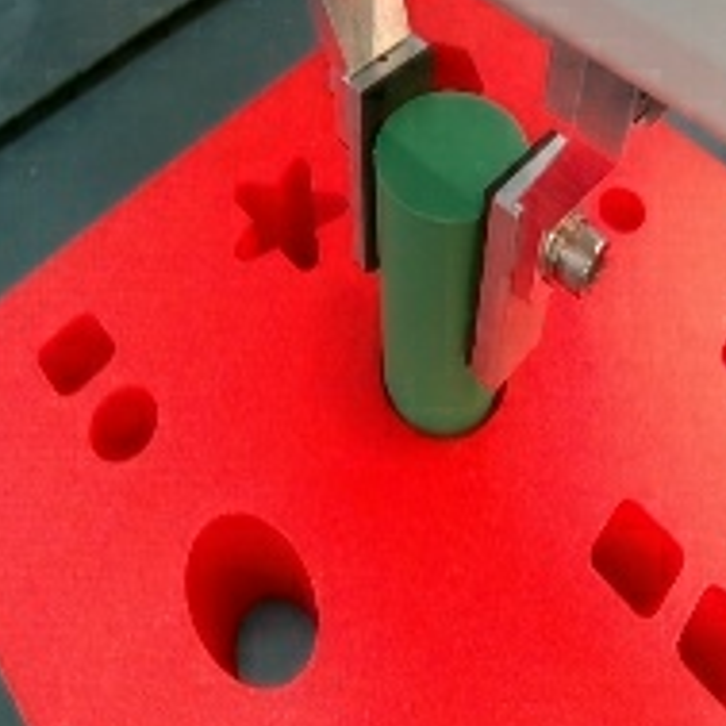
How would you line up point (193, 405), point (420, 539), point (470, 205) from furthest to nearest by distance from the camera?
1. point (193, 405)
2. point (420, 539)
3. point (470, 205)

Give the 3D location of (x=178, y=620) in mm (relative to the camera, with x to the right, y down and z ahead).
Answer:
(-43, 45, 140)

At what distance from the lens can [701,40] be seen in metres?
0.066

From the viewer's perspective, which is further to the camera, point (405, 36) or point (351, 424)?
point (351, 424)

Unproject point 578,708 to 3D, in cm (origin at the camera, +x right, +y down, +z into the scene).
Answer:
(4.7, 5.7, 12.6)

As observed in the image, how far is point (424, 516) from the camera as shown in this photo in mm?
148

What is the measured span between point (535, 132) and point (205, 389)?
12.7 centimetres

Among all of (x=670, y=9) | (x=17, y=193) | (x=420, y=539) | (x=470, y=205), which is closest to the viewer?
(x=670, y=9)

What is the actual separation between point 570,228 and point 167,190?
0.459 feet

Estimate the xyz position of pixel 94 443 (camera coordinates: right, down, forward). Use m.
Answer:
(-0.072, 0.016, 0.165)

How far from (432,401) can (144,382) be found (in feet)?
0.264

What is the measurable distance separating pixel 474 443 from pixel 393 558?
32mm

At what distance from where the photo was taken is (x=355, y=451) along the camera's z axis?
15.7 cm

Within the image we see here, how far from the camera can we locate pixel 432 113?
0.133m

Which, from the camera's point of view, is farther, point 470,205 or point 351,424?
point 351,424

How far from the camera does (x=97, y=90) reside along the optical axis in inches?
12.04

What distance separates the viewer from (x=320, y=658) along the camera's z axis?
0.441 feet

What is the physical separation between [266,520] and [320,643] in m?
0.027

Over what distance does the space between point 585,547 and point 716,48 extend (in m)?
0.098

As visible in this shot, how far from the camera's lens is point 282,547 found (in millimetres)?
154

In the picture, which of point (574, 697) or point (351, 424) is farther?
point (351, 424)

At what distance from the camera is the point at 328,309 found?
17.8cm

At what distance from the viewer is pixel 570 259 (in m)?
0.109
